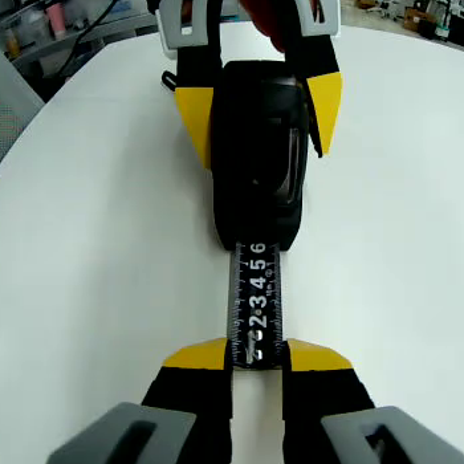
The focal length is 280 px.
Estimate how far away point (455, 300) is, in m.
0.134
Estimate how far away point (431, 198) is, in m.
0.184
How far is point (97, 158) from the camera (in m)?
0.213
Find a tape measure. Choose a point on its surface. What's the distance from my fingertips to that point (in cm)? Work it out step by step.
Where the fingertips would meet: pixel (269, 337), depth ≈ 12.5 cm
Tape measure: pixel (257, 296), depth ≈ 12.8 cm
Forward = object depth - fingertip depth = 12.8 - 12.5 = 0.3 cm
Right of the fingertips ≈ -0.6 cm
Down from the fingertips ≈ -2.1 cm
Distance = √(forward² + right² + down²) = √(0.3² + (-0.6)² + (-2.1)²) = 2.2 cm
